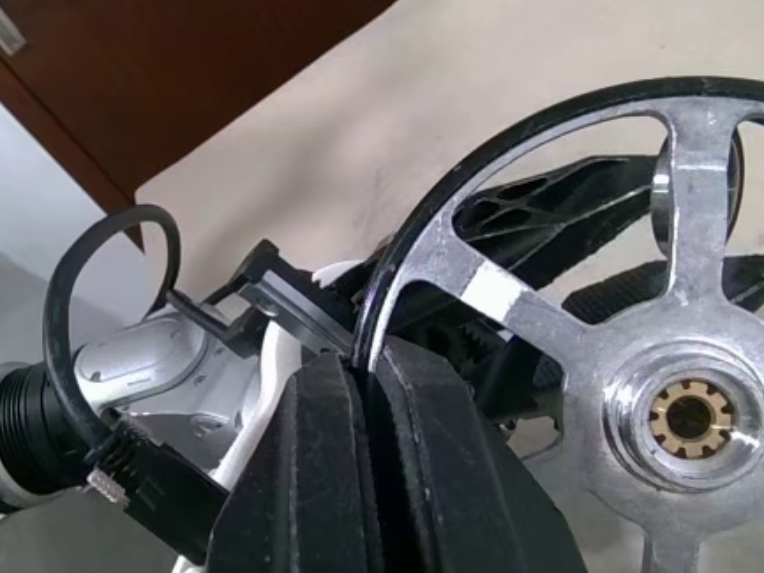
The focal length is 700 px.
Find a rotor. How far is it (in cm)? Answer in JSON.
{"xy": [659, 411], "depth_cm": 9.6}
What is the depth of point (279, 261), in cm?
15.5
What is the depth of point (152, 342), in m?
0.253
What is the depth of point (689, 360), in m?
0.097
